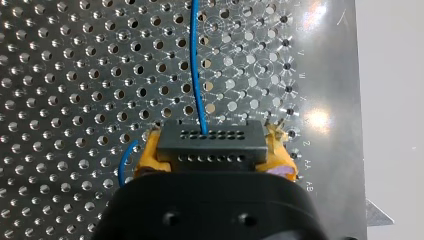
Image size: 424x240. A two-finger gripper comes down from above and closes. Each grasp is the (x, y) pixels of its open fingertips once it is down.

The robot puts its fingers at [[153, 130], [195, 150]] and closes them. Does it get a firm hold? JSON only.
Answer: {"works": false, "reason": "misses"}

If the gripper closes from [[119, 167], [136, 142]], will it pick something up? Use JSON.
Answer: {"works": false, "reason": "too_narrow"}

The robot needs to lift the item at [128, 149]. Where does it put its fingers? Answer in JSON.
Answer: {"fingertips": [[113, 148], [141, 161]]}

